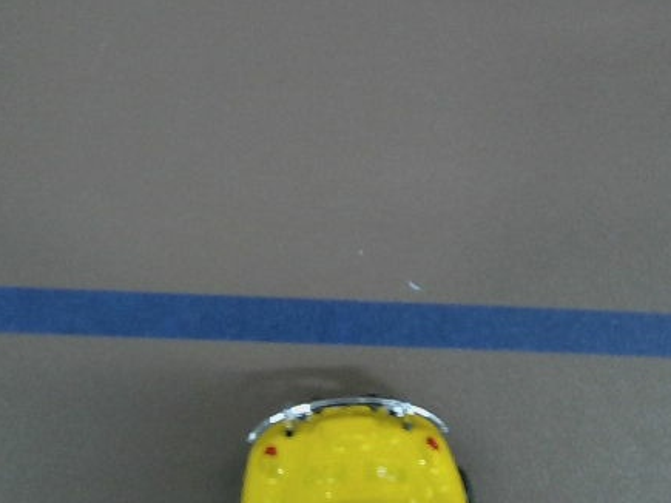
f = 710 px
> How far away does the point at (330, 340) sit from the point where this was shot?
Around 183 mm.
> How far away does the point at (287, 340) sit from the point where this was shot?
Around 183 mm.
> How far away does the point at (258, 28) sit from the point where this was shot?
Around 197 mm.
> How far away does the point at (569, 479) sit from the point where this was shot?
Around 178 mm.
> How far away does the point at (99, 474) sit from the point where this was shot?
Around 177 mm.
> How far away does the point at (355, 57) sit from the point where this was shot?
Around 196 mm.
